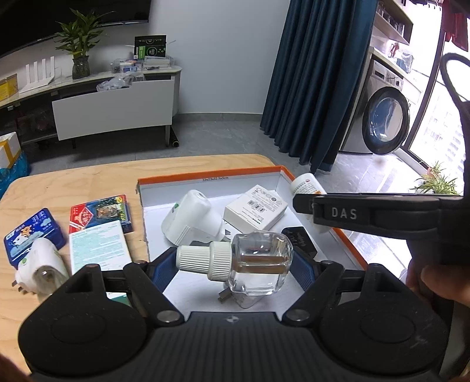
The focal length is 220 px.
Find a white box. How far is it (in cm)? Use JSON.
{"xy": [258, 208], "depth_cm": 29.7}
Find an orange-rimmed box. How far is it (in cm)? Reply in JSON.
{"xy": [191, 292], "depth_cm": 21.9}
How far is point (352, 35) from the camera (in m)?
0.731
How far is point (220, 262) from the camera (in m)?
0.130
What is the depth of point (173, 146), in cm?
123.2
